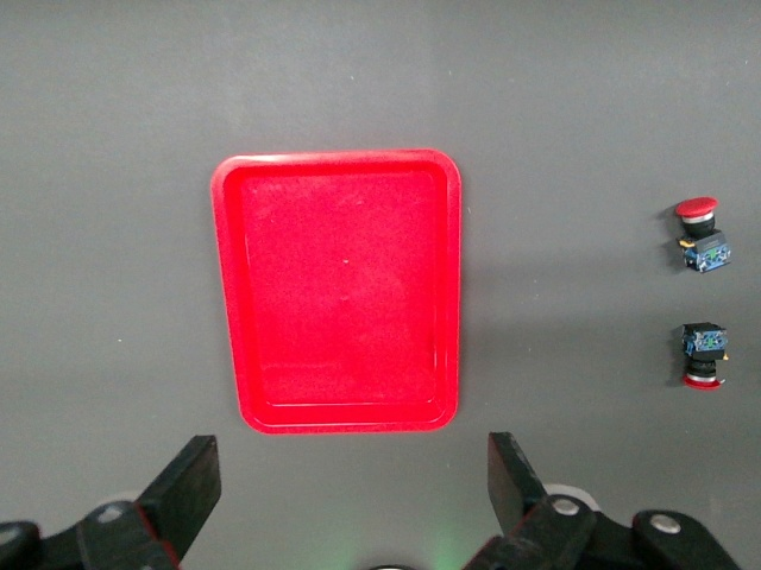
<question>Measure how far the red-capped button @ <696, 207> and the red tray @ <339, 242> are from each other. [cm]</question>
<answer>39.6</answer>
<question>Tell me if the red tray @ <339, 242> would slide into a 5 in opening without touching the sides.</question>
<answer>No.</answer>
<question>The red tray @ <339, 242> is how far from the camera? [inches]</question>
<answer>20.9</answer>
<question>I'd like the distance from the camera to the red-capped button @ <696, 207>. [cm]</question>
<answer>50.0</answer>
